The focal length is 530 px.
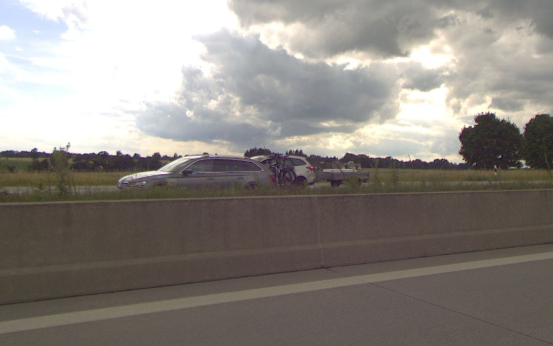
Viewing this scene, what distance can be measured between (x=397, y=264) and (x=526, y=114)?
218ft

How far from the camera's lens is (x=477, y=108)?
5993 cm

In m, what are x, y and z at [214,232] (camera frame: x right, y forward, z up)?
(-0.73, 6.26, -0.67)

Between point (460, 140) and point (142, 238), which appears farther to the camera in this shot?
point (460, 140)

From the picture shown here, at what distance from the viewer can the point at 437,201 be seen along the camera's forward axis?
8379 mm

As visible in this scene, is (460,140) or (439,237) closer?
(439,237)

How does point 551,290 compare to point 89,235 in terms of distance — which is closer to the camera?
point 89,235

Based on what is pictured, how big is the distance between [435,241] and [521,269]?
4.77 ft

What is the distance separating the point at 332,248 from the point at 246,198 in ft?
4.63

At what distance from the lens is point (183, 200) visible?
6.11 m

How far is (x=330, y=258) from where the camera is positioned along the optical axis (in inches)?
281

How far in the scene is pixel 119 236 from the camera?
5.70 metres

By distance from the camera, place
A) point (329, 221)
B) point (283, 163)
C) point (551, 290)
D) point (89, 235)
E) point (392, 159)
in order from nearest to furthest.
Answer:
point (89, 235)
point (551, 290)
point (329, 221)
point (392, 159)
point (283, 163)

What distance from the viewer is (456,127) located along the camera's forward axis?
61.2 m

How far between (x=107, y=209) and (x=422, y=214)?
475 centimetres

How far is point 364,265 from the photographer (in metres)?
6.98

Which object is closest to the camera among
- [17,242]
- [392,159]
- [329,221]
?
[17,242]

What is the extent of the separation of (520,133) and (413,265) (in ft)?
187

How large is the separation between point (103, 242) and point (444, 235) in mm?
5220

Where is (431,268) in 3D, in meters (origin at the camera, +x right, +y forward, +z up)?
(1.98, 6.93, -1.16)

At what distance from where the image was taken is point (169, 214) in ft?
19.7

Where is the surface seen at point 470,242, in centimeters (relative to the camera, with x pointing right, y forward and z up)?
(309, 865, -105)

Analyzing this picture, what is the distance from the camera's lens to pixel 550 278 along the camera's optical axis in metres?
6.49
